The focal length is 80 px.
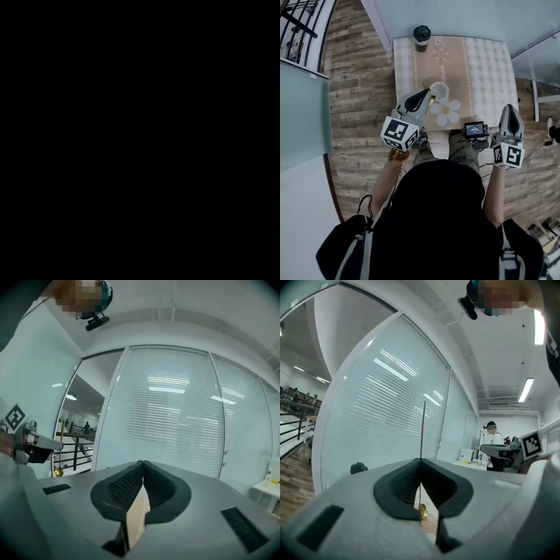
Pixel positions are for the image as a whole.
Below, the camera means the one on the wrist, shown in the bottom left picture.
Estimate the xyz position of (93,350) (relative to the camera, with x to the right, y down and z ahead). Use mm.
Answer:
(-797, -1177, 1062)

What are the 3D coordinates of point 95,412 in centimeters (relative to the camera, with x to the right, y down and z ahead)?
(-197.7, -32.2, 337.1)

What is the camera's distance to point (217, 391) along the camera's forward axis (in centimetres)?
59.7

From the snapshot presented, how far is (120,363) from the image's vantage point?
0.852 metres

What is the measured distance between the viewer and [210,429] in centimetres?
54.6

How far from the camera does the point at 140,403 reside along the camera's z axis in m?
0.710

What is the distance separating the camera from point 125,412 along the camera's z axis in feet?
2.359

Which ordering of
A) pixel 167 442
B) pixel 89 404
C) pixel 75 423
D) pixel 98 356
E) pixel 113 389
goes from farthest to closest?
pixel 75 423, pixel 89 404, pixel 98 356, pixel 113 389, pixel 167 442

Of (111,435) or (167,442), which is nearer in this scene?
(167,442)

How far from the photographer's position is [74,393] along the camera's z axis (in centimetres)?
248.7

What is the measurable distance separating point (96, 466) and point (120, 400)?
642 mm

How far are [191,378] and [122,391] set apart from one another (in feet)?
2.274

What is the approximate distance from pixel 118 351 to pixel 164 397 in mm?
1001

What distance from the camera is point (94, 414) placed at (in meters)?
3.419

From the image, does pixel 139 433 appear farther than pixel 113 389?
No

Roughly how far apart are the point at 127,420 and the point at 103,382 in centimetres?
186.3

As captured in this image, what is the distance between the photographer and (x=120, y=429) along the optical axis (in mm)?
691

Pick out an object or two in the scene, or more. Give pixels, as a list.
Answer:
- spoon (59, 470)
